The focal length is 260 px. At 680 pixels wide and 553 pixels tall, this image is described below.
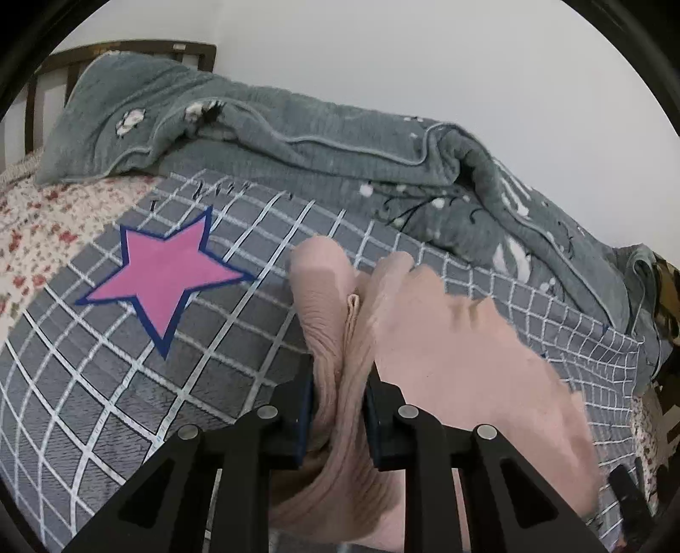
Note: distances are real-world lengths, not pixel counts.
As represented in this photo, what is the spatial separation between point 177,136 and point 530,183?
877 mm

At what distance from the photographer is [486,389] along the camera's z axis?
222 mm

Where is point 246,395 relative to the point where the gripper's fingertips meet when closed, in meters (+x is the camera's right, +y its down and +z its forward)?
(-0.061, 0.033, 0.031)

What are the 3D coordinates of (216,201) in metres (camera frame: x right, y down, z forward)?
(-0.147, -0.116, 0.286)

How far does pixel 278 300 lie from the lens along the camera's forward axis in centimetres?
23.7

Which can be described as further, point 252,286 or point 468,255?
point 468,255

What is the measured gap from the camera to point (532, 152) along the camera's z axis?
20.20 inches

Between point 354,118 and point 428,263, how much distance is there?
0.29m

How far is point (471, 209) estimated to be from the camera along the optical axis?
354 millimetres

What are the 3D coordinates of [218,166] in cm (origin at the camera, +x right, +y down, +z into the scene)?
(-18.1, -19.7, 33.8)

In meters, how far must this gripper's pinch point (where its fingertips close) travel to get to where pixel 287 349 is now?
0.08

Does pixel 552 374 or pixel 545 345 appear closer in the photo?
pixel 552 374

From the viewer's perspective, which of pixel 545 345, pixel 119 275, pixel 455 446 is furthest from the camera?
pixel 545 345

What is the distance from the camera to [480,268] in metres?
0.36

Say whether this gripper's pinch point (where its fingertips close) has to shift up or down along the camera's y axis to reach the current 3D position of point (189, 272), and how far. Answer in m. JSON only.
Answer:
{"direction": "up", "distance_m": 0.057}

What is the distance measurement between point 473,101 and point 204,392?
85.0 centimetres

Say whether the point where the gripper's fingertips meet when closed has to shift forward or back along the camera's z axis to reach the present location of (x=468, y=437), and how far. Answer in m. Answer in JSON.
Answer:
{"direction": "back", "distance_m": 0.062}

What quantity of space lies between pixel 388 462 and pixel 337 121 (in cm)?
46.6

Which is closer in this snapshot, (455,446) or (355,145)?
(455,446)

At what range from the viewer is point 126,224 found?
231mm

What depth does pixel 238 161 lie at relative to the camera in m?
0.34

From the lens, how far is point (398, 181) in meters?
0.36

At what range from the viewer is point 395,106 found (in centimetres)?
59.7

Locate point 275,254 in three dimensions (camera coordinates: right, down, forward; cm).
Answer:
(-6.5, -4.5, 27.5)

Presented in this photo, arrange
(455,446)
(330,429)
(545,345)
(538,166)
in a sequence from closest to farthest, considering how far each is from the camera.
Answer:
(455,446) → (330,429) → (545,345) → (538,166)

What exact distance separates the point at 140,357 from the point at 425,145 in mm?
443

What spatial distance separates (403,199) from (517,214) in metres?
0.22
